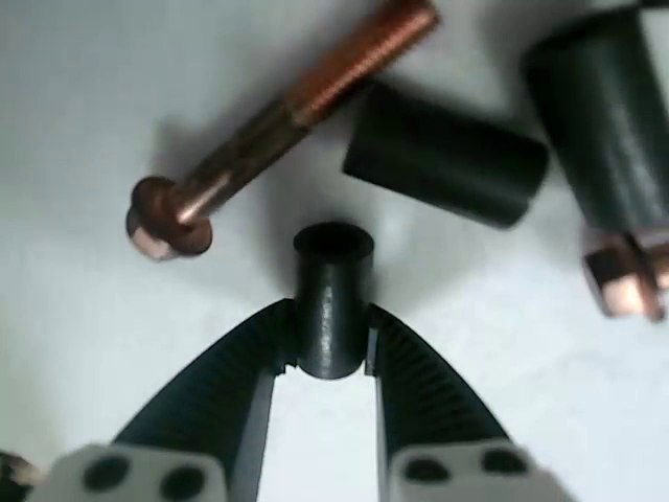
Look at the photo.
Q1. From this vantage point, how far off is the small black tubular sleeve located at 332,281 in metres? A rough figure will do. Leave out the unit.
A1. 0.10

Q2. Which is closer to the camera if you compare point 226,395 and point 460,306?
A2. point 226,395

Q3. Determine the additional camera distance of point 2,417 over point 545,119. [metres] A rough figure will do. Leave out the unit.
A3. 0.10

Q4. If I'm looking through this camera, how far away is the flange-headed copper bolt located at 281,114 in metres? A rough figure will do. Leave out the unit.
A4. 0.09

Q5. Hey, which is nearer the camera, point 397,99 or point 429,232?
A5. point 397,99

